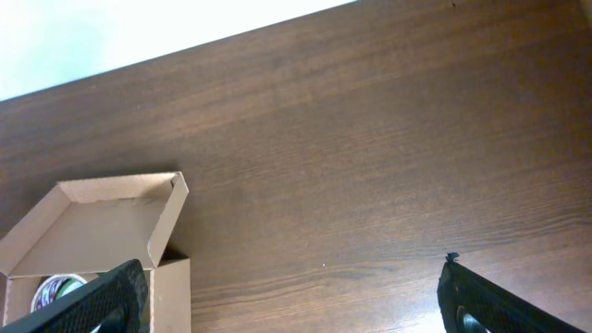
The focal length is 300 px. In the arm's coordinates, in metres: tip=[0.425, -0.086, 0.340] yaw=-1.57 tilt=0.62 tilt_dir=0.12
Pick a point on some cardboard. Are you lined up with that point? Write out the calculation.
Cardboard: pixel (102, 221)
Spot straight below the gripper: (314, 233)
Error right in the picture ≈ -0.302 m
Error up in the picture ≈ 0.014 m
Picture right, in the arm's axes = (cos(yaw), sin(yaw)) = (cos(-1.57), sin(-1.57)) = (0.001, -1.000)
Picture up, in the arm's axes = (-sin(yaw), cos(yaw)) = (1.000, 0.001)
Move = error right * picture right + error up * picture up = -0.302 * (0.001, -1.000) + 0.014 * (1.000, 0.001) = (0.014, 0.302) m
Goal = tip + move = (0.425, -0.086) + (0.014, 0.302) = (0.439, 0.216) m
Length of the move = sqrt(0.014^2 + 0.302^2) = 0.302 m
Lined up (within 0.02 m)? 0.302 >= 0.02, so no
